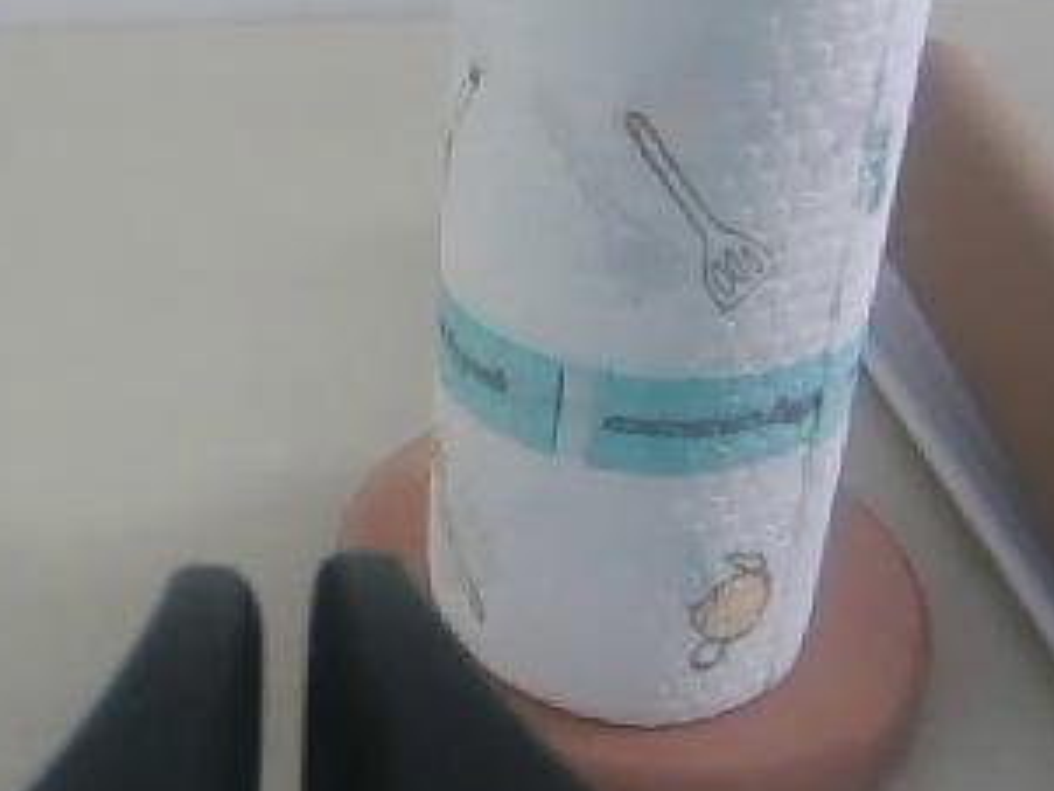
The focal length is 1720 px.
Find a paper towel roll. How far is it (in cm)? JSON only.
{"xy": [716, 68], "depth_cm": 25.1}
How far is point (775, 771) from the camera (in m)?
0.34
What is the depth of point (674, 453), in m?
0.29
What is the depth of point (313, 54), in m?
0.66
